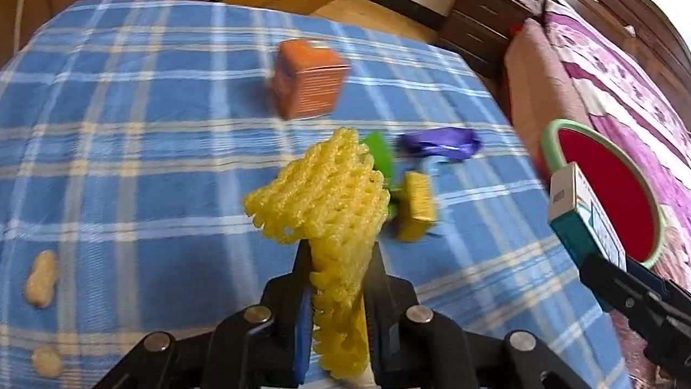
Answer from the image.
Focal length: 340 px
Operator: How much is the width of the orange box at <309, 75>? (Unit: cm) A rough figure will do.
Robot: The orange box at <309, 75>: about 5 cm.
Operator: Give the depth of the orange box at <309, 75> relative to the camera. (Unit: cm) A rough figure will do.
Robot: Maybe 24 cm.
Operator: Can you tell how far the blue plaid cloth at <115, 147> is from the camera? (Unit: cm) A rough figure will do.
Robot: About 19 cm.
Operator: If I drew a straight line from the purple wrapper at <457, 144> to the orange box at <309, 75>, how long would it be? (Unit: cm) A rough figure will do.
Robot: Around 14 cm, point to point.
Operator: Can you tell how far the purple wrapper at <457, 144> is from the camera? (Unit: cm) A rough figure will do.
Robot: Estimated at 28 cm.
